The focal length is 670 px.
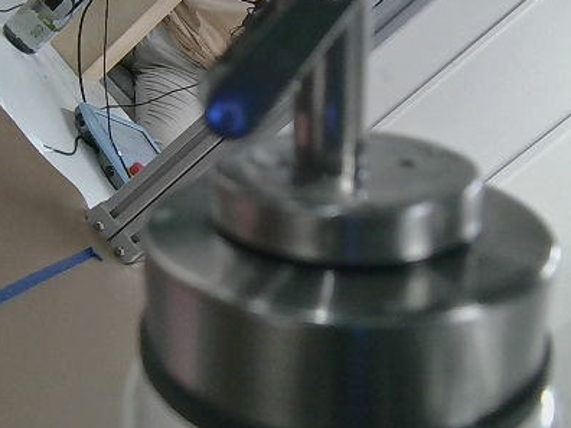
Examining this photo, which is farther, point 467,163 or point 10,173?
point 10,173

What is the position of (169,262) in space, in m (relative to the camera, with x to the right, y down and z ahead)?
(-0.030, 0.013, 0.172)

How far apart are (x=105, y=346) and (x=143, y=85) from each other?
117.3cm

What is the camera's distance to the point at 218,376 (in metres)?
0.163

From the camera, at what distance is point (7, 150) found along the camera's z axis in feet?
2.046

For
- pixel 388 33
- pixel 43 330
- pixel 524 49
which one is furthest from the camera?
pixel 524 49

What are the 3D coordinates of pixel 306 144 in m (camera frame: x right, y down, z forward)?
(0.006, -0.019, 0.180)

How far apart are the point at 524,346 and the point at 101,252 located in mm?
511

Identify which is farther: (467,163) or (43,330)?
(43,330)

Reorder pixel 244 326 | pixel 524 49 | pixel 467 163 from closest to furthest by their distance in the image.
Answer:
pixel 244 326
pixel 467 163
pixel 524 49

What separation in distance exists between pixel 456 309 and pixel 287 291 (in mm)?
40

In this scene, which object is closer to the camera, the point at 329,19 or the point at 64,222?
the point at 329,19

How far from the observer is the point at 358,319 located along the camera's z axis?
151mm

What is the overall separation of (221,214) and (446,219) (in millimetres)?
59

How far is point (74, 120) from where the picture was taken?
1107mm

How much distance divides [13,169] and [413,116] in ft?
6.694

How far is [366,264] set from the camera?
164mm

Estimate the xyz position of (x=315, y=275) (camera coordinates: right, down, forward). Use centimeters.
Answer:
(0.7, 1.5, 16.4)

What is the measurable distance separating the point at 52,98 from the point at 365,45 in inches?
40.36

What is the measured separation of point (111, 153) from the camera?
1.056 metres

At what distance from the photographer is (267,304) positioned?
154 millimetres

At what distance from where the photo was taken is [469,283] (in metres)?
0.170

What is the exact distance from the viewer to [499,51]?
7.908ft
